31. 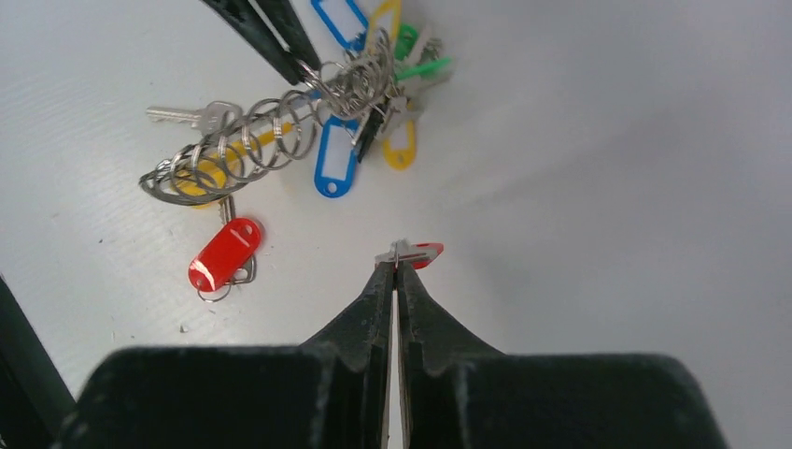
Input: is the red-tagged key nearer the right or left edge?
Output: Left
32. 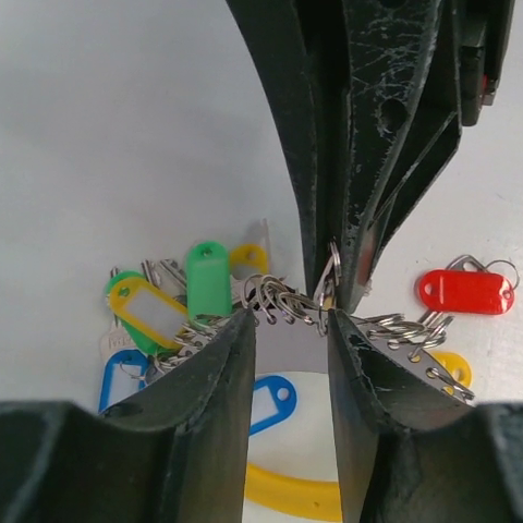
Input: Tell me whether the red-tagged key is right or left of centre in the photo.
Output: Right
